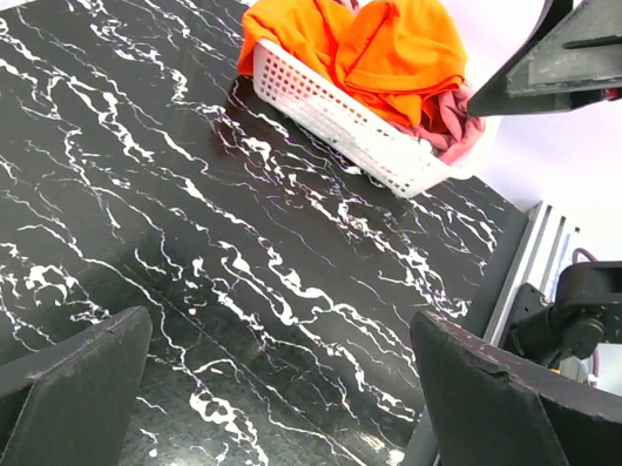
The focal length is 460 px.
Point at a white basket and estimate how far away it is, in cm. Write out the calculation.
Location: (343, 120)
Endpoints: (253, 86), (472, 174)
Apparent size = sqrt((472 - 253)^2 + (174 - 86)^2) = 236 px
Actual size ≈ 31.9 cm
Depth = focal length * actual size / apparent size = 460 * 31.9 / 236 = 62.2 cm
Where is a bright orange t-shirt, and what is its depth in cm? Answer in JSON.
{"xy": [378, 45], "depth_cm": 57.9}
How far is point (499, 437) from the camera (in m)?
0.09
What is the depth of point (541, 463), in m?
0.08
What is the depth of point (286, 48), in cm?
57.8
